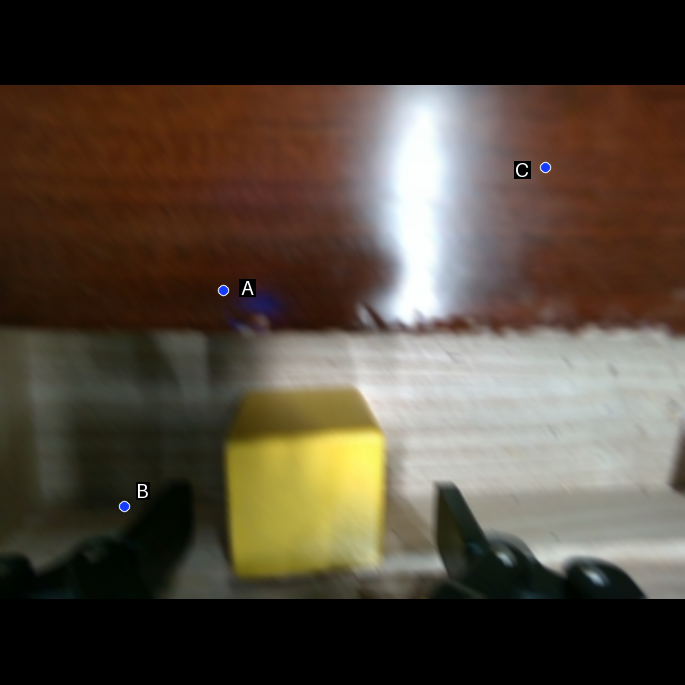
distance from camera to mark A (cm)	7.9
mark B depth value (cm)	16.9
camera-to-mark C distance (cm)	8.3
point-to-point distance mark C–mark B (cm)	18.7
